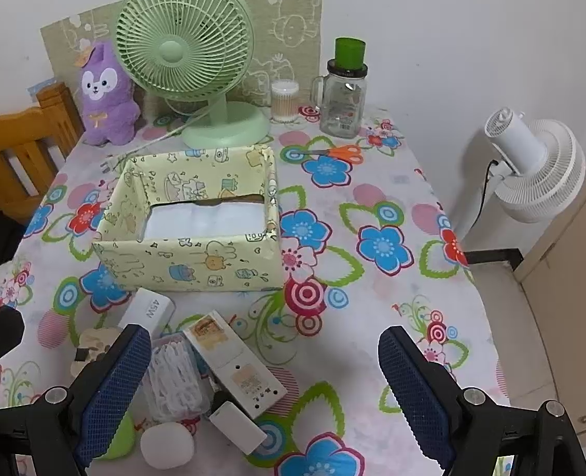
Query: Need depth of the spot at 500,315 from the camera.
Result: about 114.1 cm
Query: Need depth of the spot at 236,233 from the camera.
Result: about 41.6 cm
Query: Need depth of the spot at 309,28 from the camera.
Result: about 53.4 cm
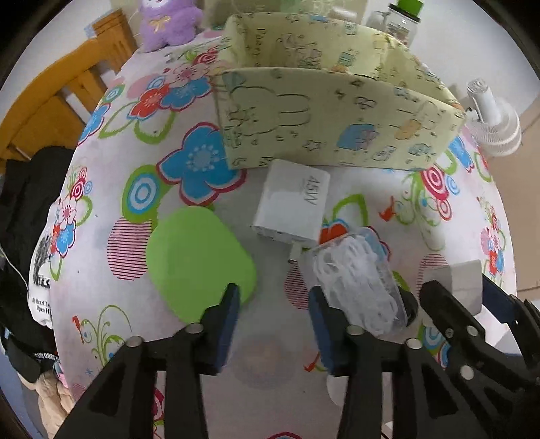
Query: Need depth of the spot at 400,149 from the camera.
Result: about 13.9 cm
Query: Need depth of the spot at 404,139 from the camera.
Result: about 12.7 cm
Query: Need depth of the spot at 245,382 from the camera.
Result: about 12.9 cm
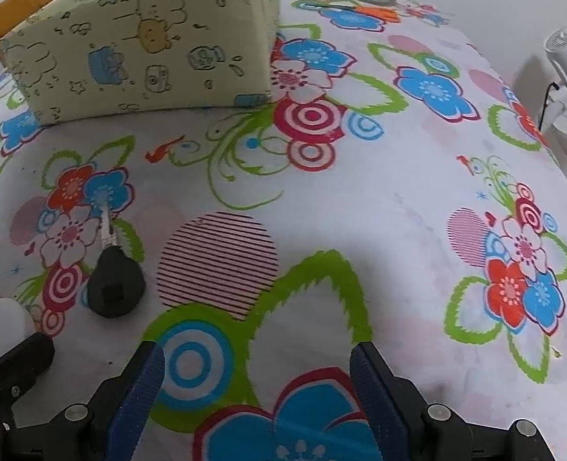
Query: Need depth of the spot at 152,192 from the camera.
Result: about 17.3 cm
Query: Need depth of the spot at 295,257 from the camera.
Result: about 15.2 cm
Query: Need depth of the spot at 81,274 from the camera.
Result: about 14.4 cm
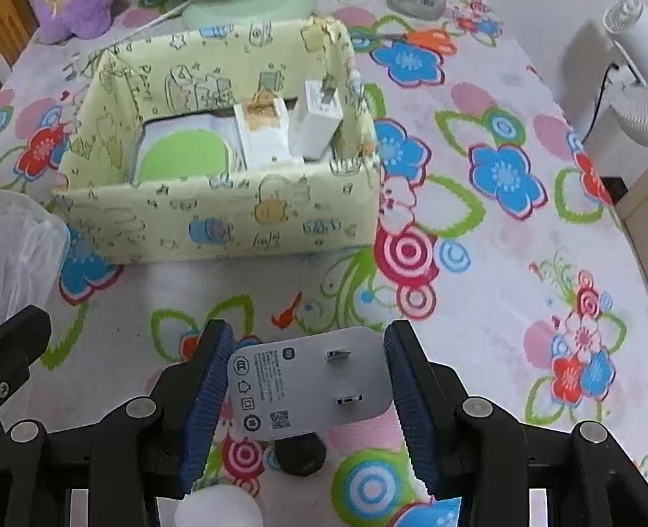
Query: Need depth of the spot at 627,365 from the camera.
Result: about 25.9 cm
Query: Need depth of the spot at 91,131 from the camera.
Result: about 23.0 cm
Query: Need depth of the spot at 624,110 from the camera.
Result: about 54.4 cm
